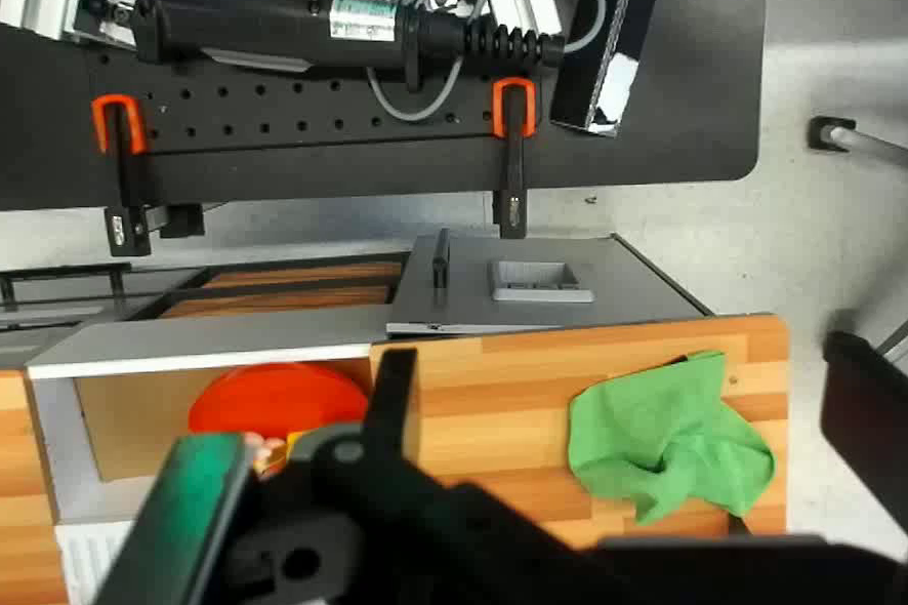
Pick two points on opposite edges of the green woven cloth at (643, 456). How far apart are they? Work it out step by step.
Real span ≈ 17.6 cm
Endpoints: (577, 477), (750, 425)
Apparent span = √((750 − 577)² + (477 − 425)²) = 181 px
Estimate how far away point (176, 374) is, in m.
0.81
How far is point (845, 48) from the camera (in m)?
1.24
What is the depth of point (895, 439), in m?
0.13
